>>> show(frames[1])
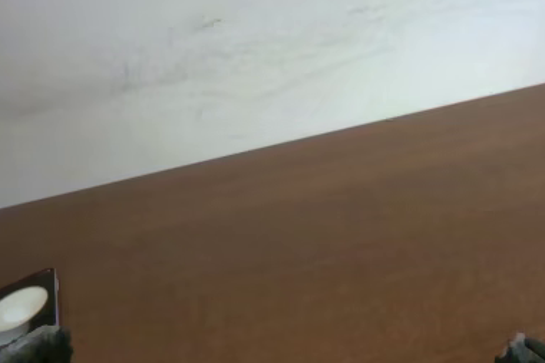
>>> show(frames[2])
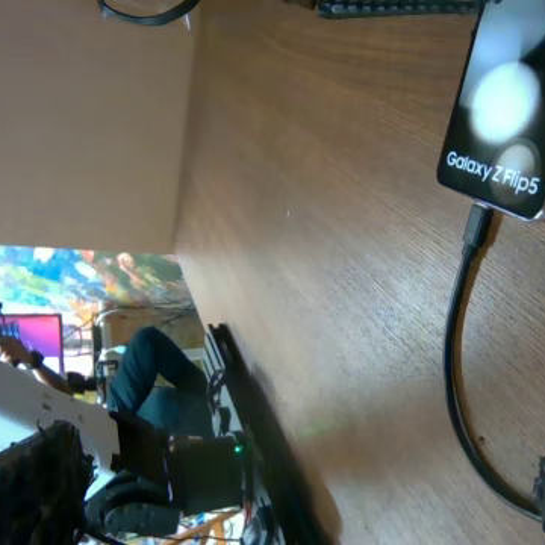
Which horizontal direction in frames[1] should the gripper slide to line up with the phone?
Left.

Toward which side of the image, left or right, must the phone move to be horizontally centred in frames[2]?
Left.

